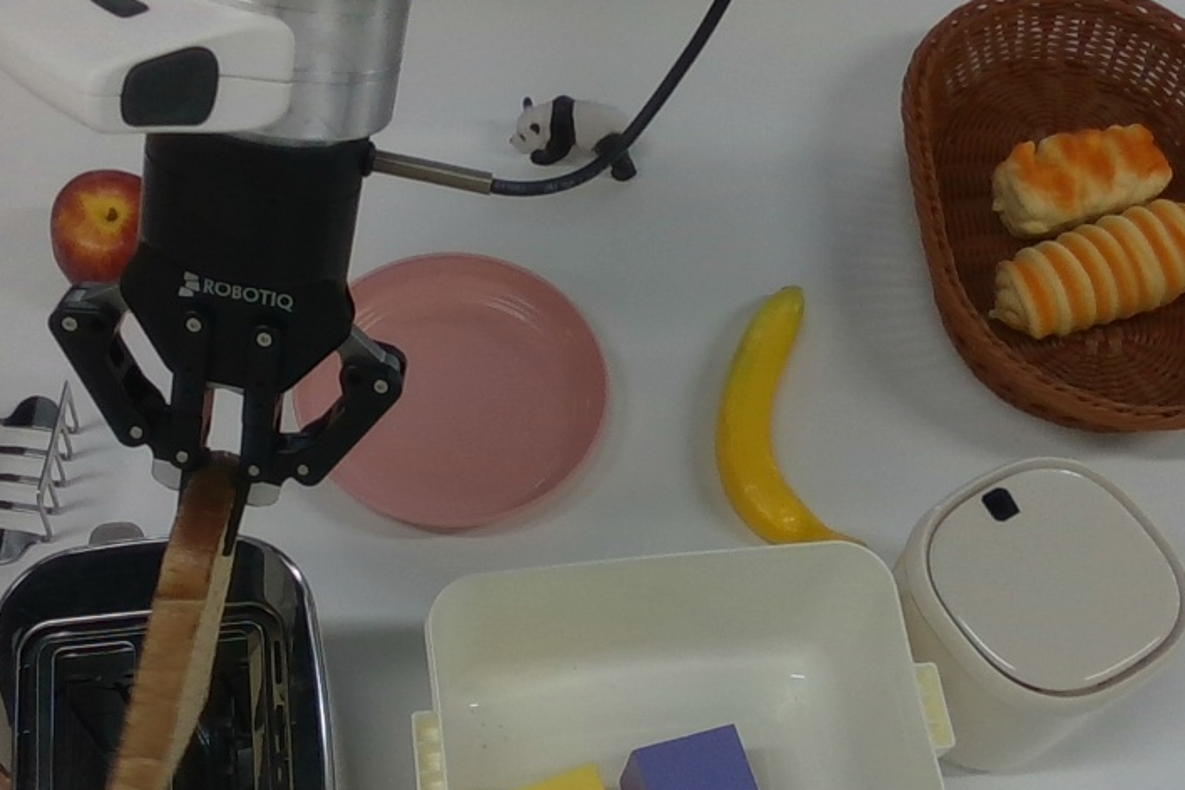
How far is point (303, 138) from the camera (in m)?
0.488
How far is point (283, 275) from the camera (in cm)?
50.3
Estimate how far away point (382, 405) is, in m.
0.552
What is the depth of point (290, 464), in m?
0.567
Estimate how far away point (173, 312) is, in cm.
53.5
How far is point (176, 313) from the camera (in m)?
0.535
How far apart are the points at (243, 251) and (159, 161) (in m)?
0.040
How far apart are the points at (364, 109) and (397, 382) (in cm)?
10.4
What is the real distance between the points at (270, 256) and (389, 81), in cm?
6.9
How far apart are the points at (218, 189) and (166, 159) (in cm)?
2.2
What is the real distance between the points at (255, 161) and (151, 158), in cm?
4.3
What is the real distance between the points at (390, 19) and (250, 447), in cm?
17.0
